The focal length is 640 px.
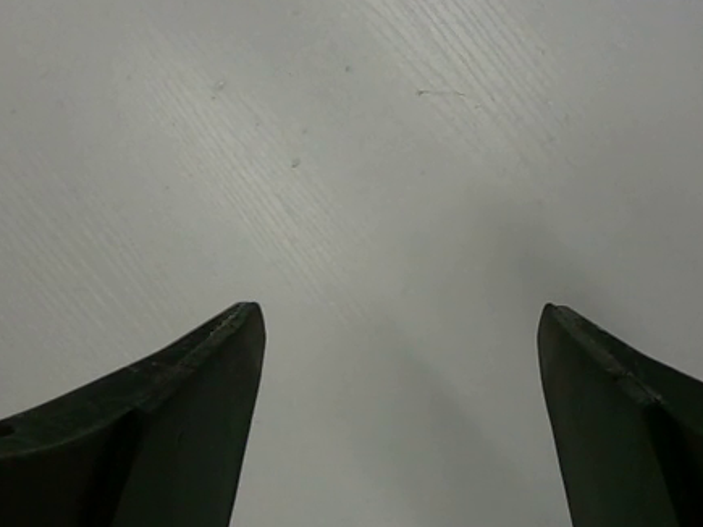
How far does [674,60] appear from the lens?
0.263 m

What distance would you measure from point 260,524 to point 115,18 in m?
0.264

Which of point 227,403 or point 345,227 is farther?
point 345,227

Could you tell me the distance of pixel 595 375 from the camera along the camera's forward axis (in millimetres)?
103

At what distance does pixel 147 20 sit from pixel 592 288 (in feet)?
0.813

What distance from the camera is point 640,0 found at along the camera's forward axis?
26.3cm

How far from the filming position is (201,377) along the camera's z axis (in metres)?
0.109

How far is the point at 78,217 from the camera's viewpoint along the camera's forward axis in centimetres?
33.4

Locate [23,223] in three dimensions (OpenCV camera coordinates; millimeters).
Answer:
(-170, -21, 341)

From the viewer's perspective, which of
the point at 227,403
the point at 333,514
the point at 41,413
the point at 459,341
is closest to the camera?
the point at 41,413

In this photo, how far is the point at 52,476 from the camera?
6.6cm

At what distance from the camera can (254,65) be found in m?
0.303

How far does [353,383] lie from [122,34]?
20.6 cm

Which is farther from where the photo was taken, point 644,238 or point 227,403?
point 644,238

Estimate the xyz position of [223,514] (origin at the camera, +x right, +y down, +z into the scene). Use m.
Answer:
(-0.024, 0.047, 0.123)

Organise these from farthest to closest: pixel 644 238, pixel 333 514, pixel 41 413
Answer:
pixel 333 514, pixel 644 238, pixel 41 413

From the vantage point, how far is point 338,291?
0.310 metres

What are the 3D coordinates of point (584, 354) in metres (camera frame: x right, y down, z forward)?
(0.041, 0.016, 0.109)

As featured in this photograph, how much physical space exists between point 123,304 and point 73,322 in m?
0.031

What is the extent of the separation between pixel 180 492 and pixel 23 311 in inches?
11.33

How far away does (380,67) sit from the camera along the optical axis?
11.45 inches

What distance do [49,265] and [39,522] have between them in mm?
305
